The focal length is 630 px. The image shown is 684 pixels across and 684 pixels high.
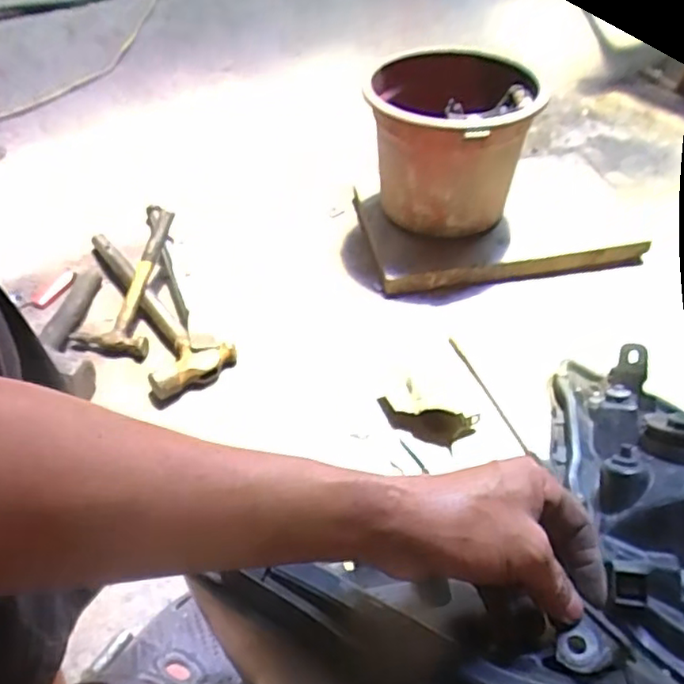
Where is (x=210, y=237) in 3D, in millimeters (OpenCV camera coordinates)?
(-225, -179, 1079)

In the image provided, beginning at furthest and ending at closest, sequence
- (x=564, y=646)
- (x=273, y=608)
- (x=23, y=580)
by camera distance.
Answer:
1. (x=273, y=608)
2. (x=564, y=646)
3. (x=23, y=580)

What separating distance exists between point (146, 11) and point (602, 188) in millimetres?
1053

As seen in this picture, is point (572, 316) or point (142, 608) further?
point (572, 316)

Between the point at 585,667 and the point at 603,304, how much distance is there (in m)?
0.862

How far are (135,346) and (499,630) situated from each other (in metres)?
0.631

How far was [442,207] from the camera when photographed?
0.988 m

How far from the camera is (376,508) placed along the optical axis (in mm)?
297

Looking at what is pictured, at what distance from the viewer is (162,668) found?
0.544 metres

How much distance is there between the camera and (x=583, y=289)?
106.6 centimetres

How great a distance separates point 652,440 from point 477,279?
462mm

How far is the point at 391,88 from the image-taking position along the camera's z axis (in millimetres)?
1045

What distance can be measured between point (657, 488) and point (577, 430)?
96mm

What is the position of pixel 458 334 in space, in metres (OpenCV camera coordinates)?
(0.189, -0.012, 1.025)

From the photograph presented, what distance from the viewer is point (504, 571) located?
1.020 feet

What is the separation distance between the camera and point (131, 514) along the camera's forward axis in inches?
10.12

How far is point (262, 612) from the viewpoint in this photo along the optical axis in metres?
0.381

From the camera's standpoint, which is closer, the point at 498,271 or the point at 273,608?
the point at 273,608

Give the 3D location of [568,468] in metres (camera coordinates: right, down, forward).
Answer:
(0.211, 0.118, 0.592)

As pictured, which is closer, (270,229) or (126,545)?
(126,545)

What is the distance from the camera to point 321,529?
290 millimetres

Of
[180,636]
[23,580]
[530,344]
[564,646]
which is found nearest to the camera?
[23,580]

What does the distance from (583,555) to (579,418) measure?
297 millimetres
